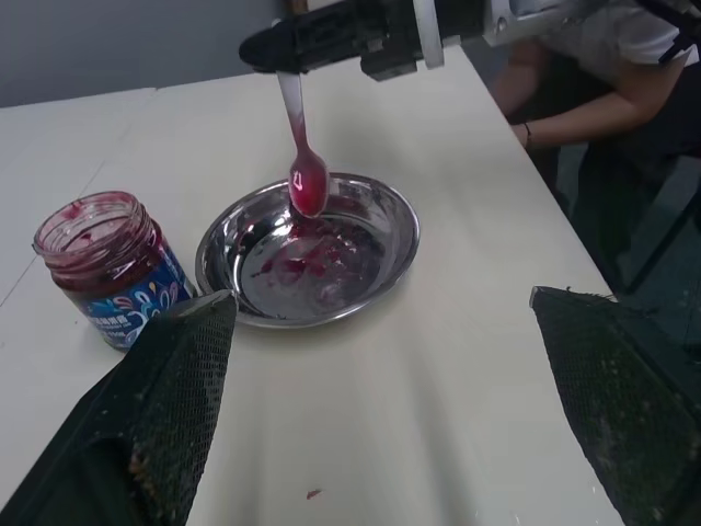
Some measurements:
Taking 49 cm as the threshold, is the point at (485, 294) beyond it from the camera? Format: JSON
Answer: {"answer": false}
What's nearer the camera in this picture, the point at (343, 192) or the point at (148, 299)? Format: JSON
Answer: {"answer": "point at (148, 299)"}
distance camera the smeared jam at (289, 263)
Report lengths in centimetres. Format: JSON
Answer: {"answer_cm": 28.1}
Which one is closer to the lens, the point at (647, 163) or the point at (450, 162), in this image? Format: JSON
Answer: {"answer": "point at (450, 162)"}
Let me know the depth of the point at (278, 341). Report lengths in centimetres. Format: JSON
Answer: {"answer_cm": 24.2}
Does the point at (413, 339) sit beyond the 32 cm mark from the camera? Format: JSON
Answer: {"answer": false}
